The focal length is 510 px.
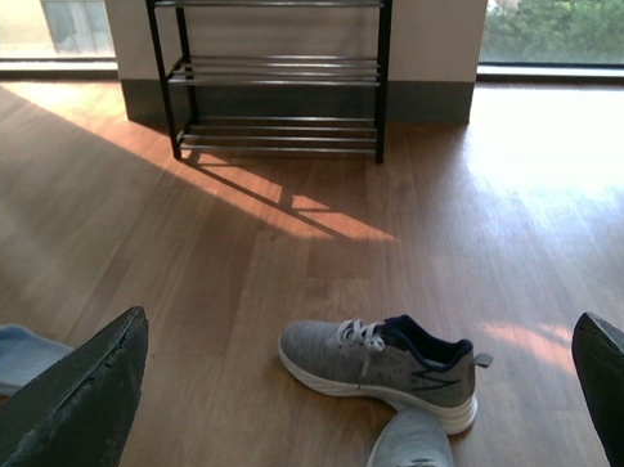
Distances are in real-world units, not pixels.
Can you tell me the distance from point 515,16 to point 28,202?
1.479 metres

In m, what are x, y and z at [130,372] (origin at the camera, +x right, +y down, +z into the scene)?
(-0.032, 0.024, 0.091)

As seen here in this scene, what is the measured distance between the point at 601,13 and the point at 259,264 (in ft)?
4.650

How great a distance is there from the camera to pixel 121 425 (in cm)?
9.0

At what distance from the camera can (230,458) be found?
0.614 m

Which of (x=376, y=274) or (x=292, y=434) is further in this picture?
(x=376, y=274)

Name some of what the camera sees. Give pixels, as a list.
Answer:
- black shoe rack (278, 67)

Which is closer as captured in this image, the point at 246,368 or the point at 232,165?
the point at 246,368

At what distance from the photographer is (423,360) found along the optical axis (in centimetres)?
61.1

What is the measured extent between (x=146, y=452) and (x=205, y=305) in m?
0.241

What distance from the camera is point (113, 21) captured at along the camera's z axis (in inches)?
49.44

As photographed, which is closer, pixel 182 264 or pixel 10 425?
pixel 10 425

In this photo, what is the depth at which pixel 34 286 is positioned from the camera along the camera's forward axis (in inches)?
33.65

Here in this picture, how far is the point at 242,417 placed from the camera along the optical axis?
658mm

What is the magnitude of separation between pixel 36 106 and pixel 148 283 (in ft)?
3.091

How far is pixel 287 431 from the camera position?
0.642m

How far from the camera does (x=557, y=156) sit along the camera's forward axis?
3.861 ft

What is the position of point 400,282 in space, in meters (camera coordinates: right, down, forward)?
(0.146, 0.080, 0.844)
